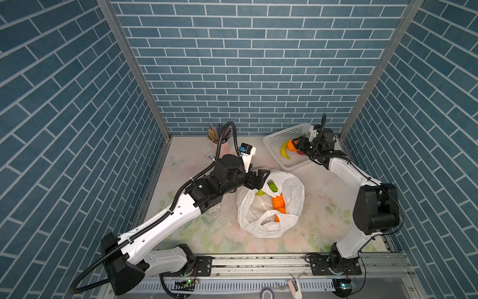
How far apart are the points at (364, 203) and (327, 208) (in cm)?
46.4
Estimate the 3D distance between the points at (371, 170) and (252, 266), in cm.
78.2
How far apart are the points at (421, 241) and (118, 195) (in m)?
1.239
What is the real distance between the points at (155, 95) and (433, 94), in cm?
125.1
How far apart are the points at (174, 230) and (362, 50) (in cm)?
106.6
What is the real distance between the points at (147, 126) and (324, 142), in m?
0.936
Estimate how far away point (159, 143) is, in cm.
118.4
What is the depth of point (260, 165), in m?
1.078
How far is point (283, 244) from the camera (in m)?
0.812
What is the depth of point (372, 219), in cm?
48.5
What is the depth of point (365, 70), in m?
0.931
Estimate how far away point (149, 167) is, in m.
1.061
